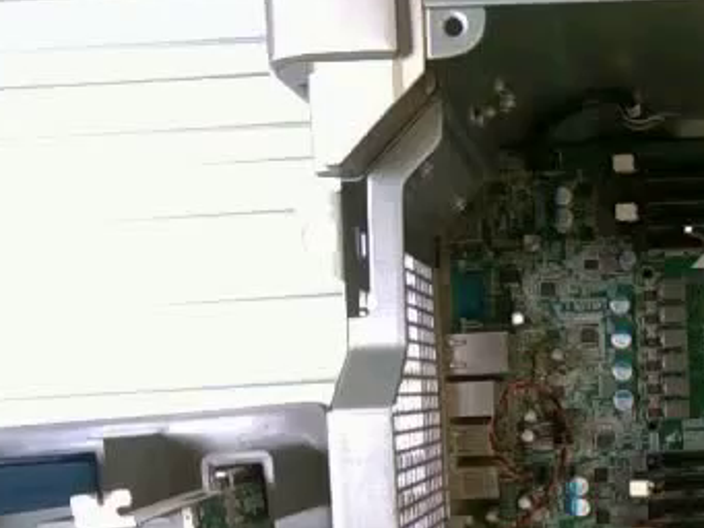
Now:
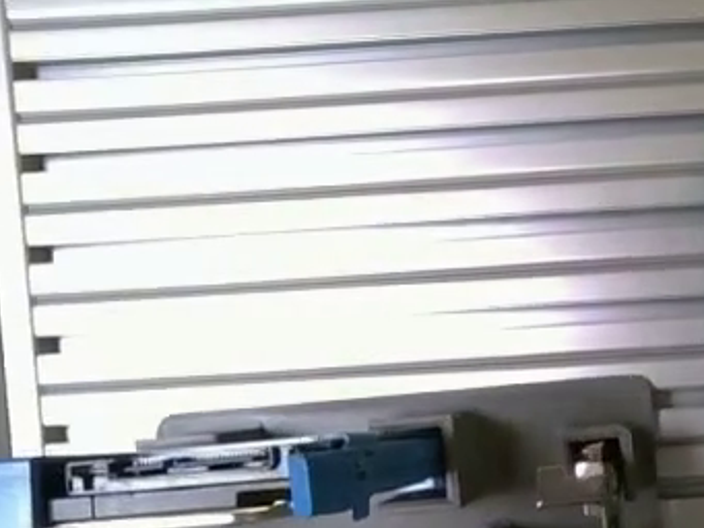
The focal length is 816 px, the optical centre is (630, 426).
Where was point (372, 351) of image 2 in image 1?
[59, 379]
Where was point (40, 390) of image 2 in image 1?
out of view
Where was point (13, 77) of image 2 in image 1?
out of view
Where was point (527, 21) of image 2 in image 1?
[200, 66]
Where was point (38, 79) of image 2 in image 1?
out of view
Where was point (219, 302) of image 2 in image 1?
out of view
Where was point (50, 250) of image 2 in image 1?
out of view
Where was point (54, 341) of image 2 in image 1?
out of view
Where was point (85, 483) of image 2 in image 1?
out of view
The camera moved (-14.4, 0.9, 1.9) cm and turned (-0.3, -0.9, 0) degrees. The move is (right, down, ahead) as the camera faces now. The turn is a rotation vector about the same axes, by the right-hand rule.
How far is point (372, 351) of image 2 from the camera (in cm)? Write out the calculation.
Same point in image 1: (59, 379)
Lens distortion: too large to triangulate
Depth by eye ≈ 35.5 cm
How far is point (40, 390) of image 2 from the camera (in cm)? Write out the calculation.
Same point in image 1: out of view, so can't triangulate
Depth by eye ≈ 35.5 cm
